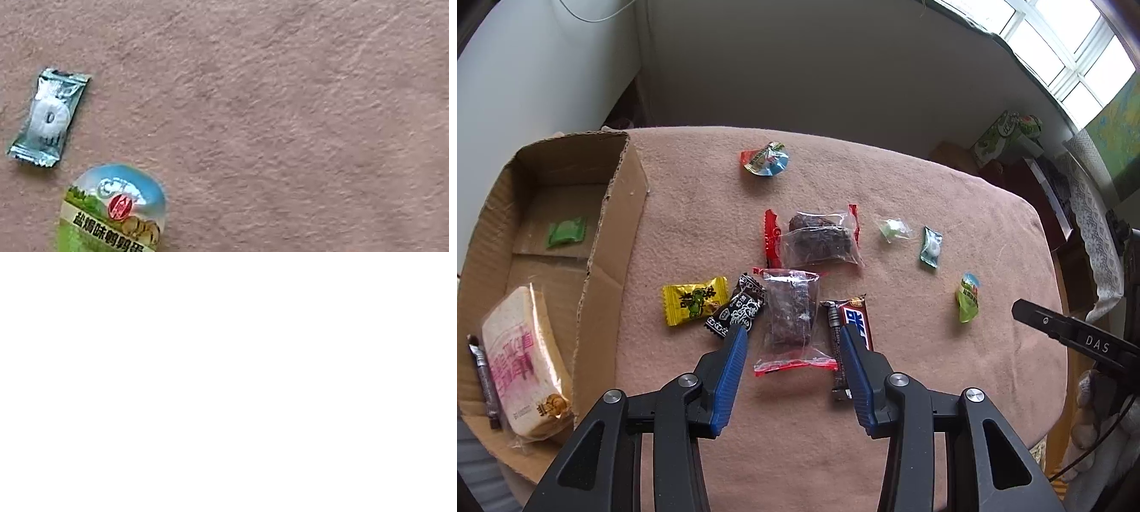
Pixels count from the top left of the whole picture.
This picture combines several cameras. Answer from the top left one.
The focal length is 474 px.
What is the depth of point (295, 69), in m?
0.188
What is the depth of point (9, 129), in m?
0.217
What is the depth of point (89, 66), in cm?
21.4
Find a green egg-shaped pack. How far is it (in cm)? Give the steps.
Pixel: (112, 227)
Edge pixels: (57, 220), (160, 241)
Apparent span = √((160 − 57)² + (241 − 220)²) = 105 px
Real span ≈ 4.1 cm
Distance from the camera = focal length × real span ÷ apparent span = 474 × 4.1 ÷ 105 = 18.5 cm
